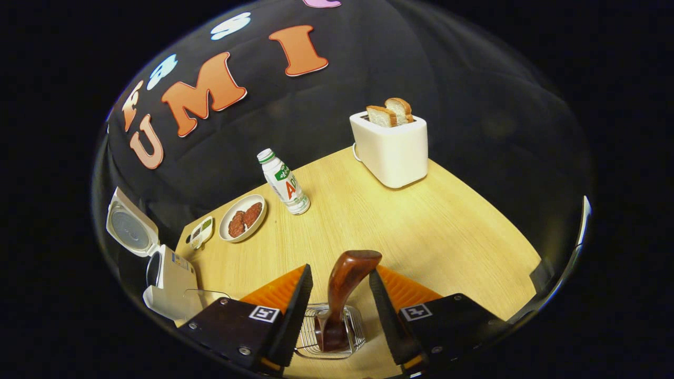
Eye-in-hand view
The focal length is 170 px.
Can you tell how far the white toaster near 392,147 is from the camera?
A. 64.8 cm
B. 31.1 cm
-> B
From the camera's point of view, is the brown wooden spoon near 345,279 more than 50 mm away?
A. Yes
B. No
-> A
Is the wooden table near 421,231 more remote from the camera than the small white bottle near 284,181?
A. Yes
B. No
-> B
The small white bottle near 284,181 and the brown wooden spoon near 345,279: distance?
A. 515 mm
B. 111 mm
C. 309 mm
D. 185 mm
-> C
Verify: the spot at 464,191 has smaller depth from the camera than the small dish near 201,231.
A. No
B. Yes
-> B
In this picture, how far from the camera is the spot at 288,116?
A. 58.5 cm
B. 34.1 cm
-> A
